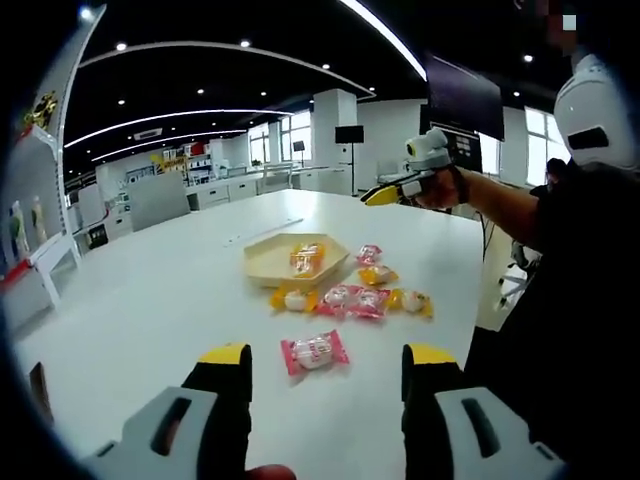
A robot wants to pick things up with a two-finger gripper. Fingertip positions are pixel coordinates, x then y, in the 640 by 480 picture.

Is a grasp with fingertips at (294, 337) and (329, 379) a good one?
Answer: Yes

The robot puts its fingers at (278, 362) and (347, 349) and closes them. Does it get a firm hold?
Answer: Yes

